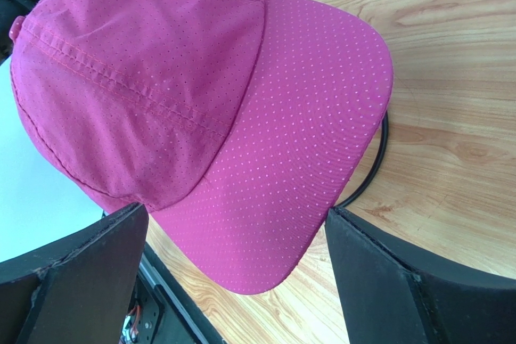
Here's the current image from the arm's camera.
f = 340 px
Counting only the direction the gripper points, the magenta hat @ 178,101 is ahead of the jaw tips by 0.06 meters.
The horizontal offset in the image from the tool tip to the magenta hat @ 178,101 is 0.03 meters left.
